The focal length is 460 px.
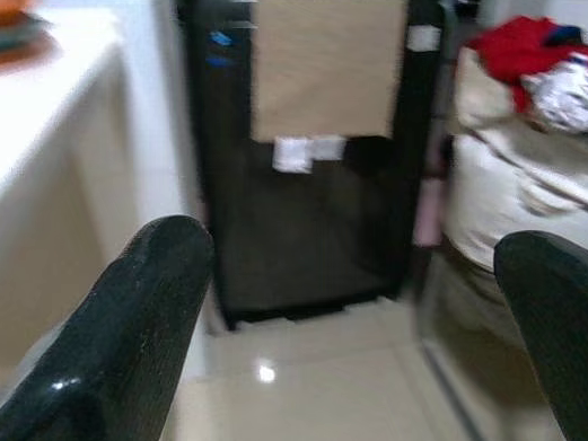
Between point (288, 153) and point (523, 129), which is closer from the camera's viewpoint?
point (523, 129)

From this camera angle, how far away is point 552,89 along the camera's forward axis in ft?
2.01

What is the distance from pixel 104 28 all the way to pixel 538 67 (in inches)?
27.09

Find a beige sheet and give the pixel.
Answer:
(325,62)

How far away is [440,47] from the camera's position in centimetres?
106.1

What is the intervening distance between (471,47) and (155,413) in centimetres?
91.7

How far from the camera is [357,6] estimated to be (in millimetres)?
937

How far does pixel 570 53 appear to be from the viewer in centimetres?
62.5

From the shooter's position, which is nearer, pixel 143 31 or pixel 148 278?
pixel 148 278

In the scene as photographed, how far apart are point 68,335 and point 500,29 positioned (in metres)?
0.92

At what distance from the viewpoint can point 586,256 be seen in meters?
0.08

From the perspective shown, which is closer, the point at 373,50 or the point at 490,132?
the point at 490,132

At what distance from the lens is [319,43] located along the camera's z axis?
0.96 m

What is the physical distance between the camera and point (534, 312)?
86mm

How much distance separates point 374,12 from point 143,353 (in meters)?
1.01

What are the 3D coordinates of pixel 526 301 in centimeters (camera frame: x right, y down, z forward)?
(4.6, 1.6, 8.9)

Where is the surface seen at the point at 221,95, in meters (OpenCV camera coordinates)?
(-0.148, -0.259, 0.948)

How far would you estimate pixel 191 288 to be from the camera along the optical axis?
8.7cm
